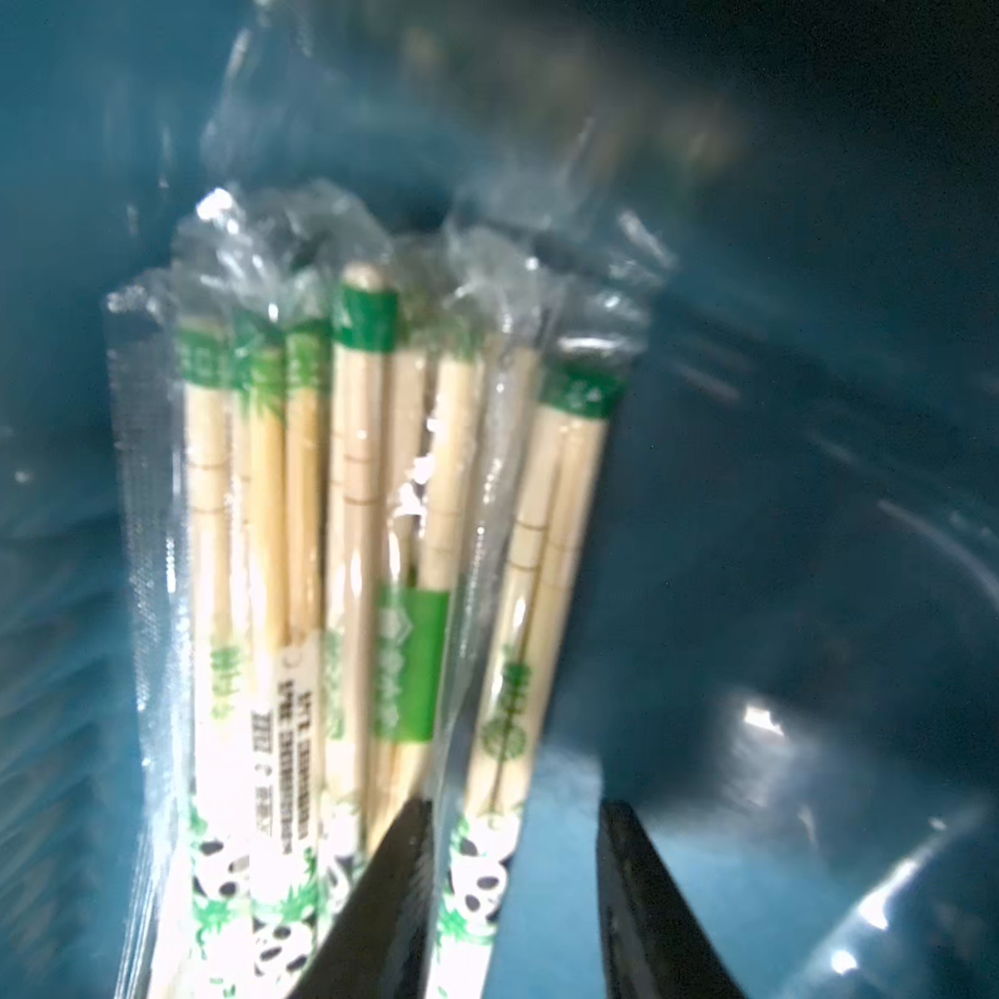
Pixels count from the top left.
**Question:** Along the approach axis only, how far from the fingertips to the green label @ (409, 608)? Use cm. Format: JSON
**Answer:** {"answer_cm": 0.6}

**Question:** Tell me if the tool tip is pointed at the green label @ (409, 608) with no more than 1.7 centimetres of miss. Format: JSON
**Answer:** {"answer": false}

